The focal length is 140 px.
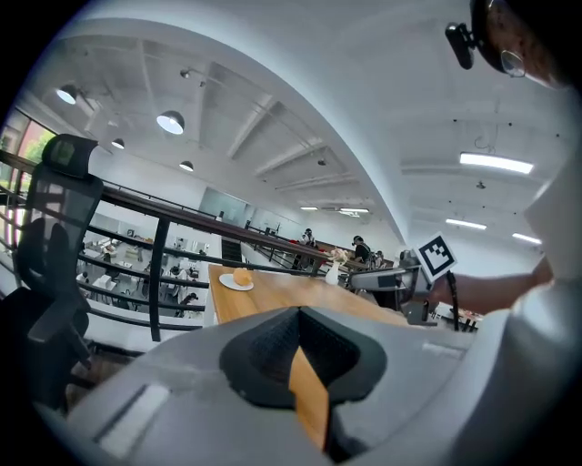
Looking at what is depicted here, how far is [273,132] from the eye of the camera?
3.32 m

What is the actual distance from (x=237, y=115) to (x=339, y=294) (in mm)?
4522

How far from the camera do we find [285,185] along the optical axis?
19.275 feet

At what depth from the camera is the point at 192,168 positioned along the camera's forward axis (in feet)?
12.74

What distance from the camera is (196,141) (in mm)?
4138

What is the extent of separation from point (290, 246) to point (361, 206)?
4913 millimetres

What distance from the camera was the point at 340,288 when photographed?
1015mm

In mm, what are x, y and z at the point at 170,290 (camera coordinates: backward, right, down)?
(-3439, -4035, 1859)

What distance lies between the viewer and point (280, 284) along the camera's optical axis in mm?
745

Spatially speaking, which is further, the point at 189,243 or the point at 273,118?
the point at 189,243

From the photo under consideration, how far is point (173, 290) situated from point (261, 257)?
326.0 cm

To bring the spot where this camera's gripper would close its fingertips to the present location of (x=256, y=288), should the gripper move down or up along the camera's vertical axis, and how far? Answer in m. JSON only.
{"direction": "down", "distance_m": 0.191}

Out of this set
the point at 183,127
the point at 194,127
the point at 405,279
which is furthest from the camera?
the point at 194,127

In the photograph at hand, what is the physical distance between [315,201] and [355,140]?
4.91 m

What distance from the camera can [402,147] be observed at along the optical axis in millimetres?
2139

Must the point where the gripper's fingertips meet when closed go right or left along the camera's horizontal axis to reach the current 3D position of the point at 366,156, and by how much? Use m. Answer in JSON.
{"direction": "right", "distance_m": 0.977}

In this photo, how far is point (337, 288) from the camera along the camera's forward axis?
1.01 m

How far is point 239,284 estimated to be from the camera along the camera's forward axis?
0.54 m

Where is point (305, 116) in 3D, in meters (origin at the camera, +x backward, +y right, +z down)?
(-1.028, 0.110, -1.089)

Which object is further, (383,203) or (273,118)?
(273,118)

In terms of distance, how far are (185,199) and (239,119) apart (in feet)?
12.20

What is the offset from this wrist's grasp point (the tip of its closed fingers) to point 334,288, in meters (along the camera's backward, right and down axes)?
(-0.858, 0.301, 0.357)

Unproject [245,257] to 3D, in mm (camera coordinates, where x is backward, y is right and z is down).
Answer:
(-5348, -1943, 921)

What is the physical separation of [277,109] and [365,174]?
254.6cm

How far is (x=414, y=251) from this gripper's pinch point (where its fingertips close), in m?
0.21

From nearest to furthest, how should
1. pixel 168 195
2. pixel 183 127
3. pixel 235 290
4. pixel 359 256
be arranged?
pixel 235 290, pixel 183 127, pixel 359 256, pixel 168 195

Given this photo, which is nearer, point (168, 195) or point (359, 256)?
point (359, 256)
